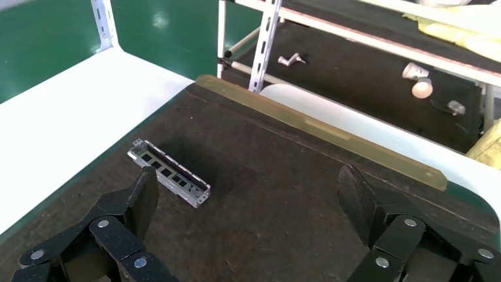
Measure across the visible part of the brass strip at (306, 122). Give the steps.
Real span ≈ 43.9 cm
Endpoints: (200, 76), (447, 184)
Span in the image = √((447 - 200)² + (184 - 76)²) = 270 px
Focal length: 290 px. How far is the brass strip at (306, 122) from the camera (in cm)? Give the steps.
Distance from the camera = focal length · real span / span in the image = 290 · 43.9 / 270 = 47.2 cm
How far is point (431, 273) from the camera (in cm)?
10.0
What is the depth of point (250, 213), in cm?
36.0
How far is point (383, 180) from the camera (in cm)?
41.6
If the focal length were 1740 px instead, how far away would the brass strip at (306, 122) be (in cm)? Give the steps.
Distance from the camera = focal length · real span / span in the image = 1740 · 43.9 / 270 = 282.9 cm
